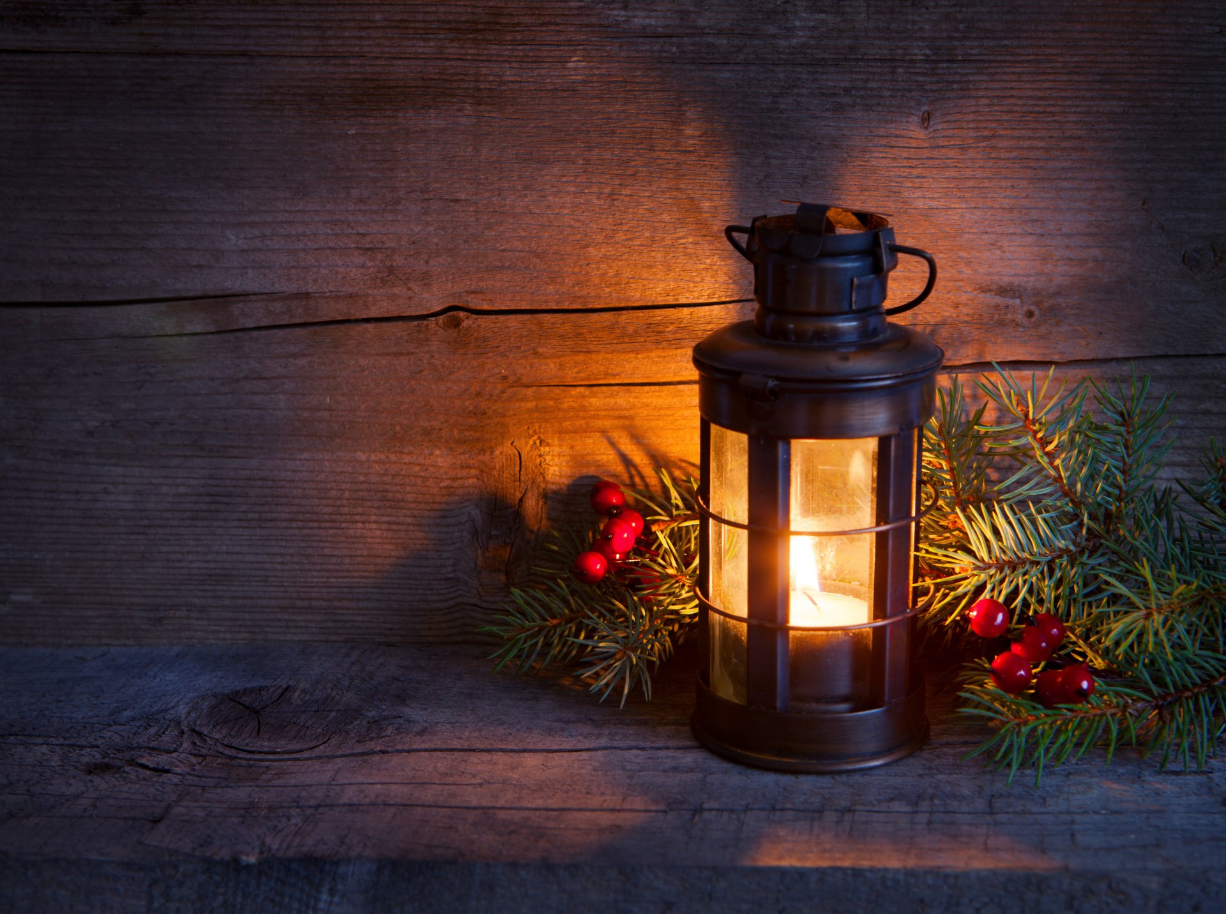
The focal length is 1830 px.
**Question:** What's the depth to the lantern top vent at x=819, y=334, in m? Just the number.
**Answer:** 0.646

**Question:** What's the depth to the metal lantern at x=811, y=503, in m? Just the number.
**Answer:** 0.668

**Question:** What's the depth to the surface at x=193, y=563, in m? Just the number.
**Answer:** 0.796

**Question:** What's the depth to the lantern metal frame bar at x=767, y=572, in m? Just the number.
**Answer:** 0.660

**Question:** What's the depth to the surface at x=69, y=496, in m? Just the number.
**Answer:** 0.788

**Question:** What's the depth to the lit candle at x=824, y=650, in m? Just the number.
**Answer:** 0.674

